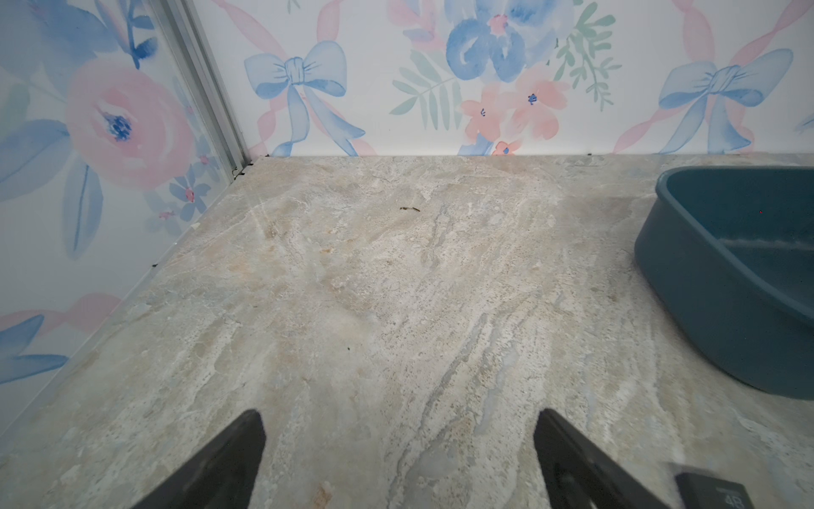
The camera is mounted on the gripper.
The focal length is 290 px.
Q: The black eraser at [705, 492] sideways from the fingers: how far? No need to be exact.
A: Right by 14 cm.
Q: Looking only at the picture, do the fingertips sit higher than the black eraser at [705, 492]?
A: Yes.
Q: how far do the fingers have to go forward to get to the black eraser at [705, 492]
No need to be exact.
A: Approximately 1 cm.
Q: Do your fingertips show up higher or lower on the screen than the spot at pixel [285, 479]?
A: Higher.
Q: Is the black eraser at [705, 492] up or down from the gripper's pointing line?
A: Down.
